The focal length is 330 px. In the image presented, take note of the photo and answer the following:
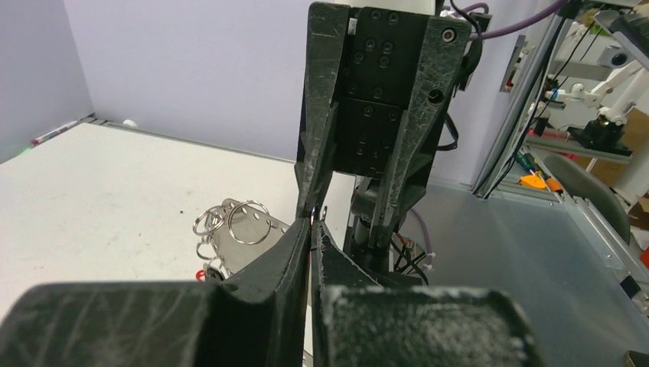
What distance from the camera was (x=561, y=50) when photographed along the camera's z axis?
0.68 metres

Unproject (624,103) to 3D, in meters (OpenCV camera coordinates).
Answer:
(1.012, -0.281, 1.096)

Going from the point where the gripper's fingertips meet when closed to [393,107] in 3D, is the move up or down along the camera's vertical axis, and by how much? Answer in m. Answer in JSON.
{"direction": "up", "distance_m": 0.064}

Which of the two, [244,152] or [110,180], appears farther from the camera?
[244,152]

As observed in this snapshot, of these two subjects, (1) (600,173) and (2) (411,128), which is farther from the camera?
(1) (600,173)

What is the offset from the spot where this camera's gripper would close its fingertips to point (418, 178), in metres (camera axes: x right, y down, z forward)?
(0.063, -0.022, 0.053)

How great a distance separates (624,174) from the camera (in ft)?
7.06

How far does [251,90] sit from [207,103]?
5.04 inches

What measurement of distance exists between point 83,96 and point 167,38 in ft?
1.01

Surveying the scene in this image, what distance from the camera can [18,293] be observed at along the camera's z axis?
438mm

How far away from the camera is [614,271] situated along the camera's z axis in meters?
0.62

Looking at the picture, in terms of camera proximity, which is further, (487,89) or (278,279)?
(487,89)

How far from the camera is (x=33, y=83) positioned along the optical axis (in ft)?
2.38

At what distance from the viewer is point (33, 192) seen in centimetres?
60.1

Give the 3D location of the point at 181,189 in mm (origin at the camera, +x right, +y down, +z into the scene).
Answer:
(-284, 3, 663)

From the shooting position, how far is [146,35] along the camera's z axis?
0.76 metres

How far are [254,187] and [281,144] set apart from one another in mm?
193

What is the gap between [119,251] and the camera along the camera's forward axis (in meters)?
0.52

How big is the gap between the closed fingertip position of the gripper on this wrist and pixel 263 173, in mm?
615

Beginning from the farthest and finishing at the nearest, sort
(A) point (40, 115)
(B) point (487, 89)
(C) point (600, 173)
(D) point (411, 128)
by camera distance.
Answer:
(C) point (600, 173), (A) point (40, 115), (B) point (487, 89), (D) point (411, 128)

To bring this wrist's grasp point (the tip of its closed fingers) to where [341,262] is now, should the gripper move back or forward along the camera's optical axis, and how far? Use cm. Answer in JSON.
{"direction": "back", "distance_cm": 5.6}

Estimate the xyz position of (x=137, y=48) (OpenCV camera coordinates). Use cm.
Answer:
(-44.3, -33.2, 78.3)

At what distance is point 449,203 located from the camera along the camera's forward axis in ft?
2.44

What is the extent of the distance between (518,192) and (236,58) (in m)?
0.76

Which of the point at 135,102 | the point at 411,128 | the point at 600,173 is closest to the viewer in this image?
the point at 411,128

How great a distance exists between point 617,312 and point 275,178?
0.67 metres

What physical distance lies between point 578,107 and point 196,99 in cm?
129.5
